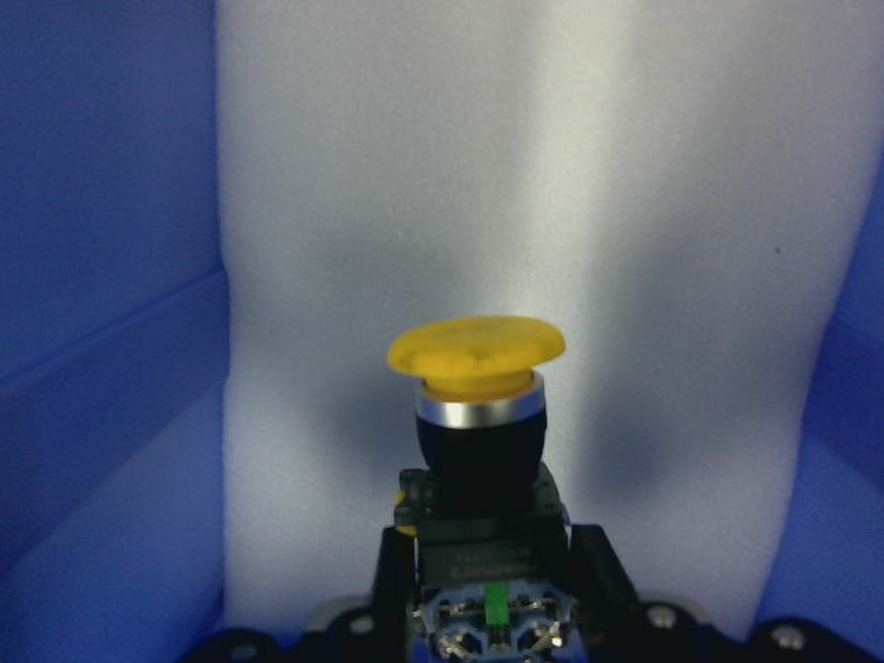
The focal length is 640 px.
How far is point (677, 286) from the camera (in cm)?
18.0
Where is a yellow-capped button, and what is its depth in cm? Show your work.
Pixel: (477, 359)
Edges: (388, 359), (549, 359)
Span in the image = 549 − 388 = 161 px
True span ≈ 3.7 cm
Distance from the camera = focal length × true span / span in the image = 640 × 3.7 / 161 = 14.7 cm
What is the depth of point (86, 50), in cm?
11.5
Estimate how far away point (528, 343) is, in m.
0.15
